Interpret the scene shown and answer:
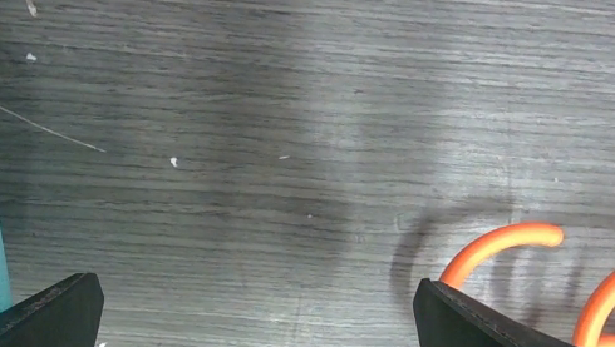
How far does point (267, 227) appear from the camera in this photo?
18.6 centimetres

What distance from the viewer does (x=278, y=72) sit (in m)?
0.178

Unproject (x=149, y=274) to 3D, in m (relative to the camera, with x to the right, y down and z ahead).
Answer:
(-0.056, 0.036, 0.185)

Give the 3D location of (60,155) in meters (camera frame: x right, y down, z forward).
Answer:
(-0.082, -0.006, 0.176)

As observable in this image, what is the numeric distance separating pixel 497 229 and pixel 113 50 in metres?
0.136

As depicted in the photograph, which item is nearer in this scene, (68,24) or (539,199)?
(68,24)

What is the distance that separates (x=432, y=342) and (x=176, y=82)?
111mm

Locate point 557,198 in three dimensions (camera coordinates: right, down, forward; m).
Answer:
(0.085, 0.009, 0.192)

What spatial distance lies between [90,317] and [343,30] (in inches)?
4.53

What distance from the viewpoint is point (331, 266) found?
0.190 m

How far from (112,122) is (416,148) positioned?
3.97 inches

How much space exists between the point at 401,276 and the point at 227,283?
61mm

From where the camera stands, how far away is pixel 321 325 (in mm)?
193

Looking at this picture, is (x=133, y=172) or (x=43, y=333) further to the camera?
(x=133, y=172)

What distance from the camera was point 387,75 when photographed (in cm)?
18.1

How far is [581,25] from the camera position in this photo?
7.23 inches

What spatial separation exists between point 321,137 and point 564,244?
0.094 metres

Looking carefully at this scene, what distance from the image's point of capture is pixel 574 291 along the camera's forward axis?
0.199 m

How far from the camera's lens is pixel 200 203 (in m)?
0.182

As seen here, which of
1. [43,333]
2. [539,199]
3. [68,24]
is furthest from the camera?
[539,199]

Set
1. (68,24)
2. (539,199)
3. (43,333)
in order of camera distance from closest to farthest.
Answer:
(43,333) < (68,24) < (539,199)

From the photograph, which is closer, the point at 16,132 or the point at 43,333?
the point at 43,333

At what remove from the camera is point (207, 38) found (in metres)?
0.174
